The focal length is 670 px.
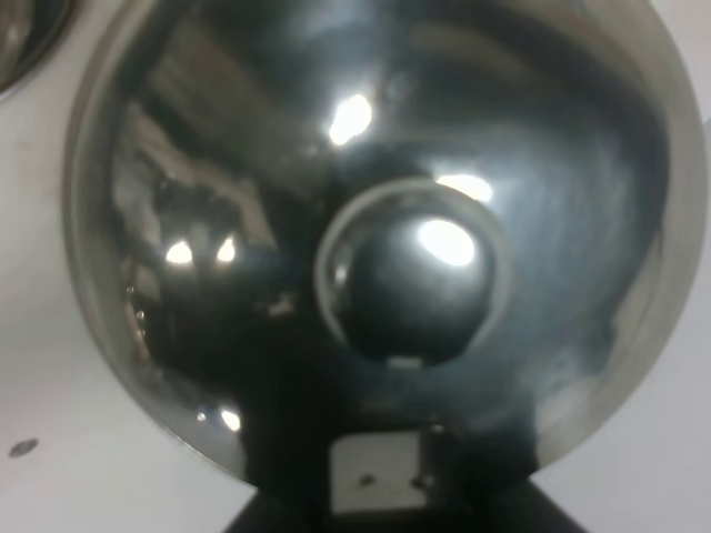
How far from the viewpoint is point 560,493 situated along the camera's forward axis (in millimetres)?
375

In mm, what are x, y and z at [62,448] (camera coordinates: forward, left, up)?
(259, 112, -68)

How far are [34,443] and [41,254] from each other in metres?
0.090

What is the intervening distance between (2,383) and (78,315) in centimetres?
3.3

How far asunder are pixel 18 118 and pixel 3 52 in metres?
0.020

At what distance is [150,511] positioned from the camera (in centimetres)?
32.9

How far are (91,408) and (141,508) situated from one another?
0.308 ft

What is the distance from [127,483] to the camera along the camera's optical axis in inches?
11.81

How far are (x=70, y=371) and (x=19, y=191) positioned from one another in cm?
7.8

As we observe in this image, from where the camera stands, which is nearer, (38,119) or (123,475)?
(38,119)

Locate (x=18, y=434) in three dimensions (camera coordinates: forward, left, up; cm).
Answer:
(24.0, 11.9, -5.8)

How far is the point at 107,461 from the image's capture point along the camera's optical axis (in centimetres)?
28.1

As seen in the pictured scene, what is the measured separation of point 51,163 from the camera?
17.8cm

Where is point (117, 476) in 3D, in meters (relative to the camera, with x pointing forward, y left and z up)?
(0.293, 0.103, -0.089)

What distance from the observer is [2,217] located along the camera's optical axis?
0.594 ft

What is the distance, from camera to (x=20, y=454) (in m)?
0.248

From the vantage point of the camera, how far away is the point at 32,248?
0.632 ft

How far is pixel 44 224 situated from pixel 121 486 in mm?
155

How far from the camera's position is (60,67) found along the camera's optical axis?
163mm

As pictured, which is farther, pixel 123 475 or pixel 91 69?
pixel 123 475
